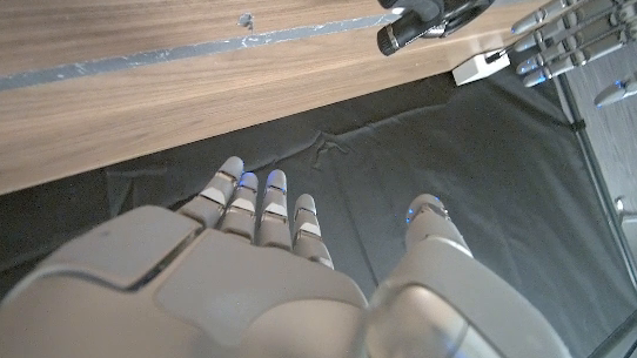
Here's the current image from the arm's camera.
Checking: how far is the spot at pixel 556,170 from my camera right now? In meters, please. That's 0.839 m.
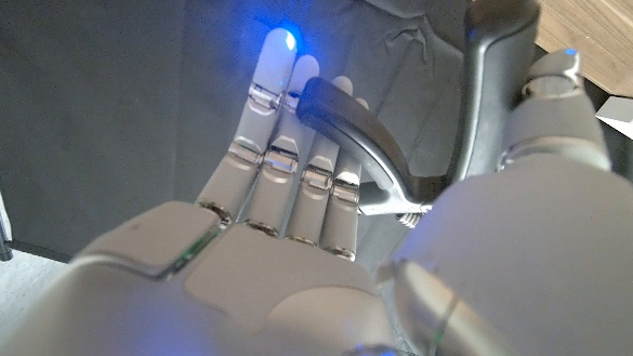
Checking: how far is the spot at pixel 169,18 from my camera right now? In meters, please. That's 0.414 m.
